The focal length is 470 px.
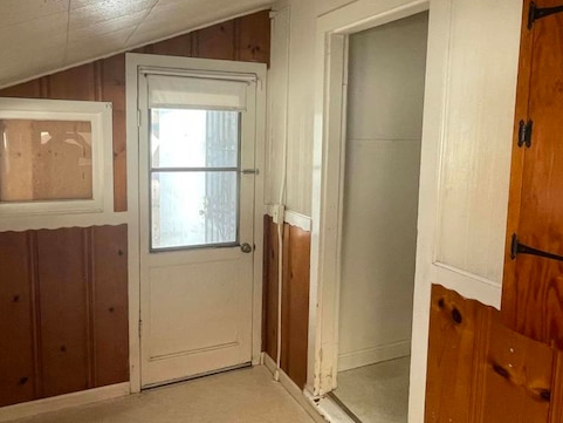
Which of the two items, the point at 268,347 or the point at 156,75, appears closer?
the point at 156,75

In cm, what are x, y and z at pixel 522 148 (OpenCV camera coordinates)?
(60, -16, 116)

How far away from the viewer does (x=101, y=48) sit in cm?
221

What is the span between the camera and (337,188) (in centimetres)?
245

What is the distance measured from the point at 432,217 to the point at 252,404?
1706 mm

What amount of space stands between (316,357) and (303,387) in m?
0.25

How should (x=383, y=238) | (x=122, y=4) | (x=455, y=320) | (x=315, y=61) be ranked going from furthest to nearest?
(x=383, y=238)
(x=315, y=61)
(x=455, y=320)
(x=122, y=4)

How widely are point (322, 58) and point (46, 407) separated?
2.45 metres

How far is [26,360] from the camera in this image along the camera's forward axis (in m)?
2.64

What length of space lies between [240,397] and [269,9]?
2.36m

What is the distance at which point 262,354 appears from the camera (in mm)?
3251

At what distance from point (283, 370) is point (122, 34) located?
2.14m

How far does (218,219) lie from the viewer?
3.01m

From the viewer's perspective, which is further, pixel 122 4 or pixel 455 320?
pixel 455 320

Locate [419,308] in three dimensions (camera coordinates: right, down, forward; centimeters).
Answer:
(53, 37, 181)

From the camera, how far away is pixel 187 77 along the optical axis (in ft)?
9.11

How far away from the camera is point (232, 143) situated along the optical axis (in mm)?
2950

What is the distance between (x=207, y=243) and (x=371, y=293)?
107 centimetres

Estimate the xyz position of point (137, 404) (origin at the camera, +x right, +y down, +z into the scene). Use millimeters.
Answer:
(-836, 1119, 2800)

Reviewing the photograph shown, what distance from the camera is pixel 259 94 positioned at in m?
2.93

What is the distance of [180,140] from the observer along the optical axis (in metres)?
2.83

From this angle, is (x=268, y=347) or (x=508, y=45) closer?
(x=508, y=45)

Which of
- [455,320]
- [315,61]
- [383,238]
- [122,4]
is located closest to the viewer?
[122,4]
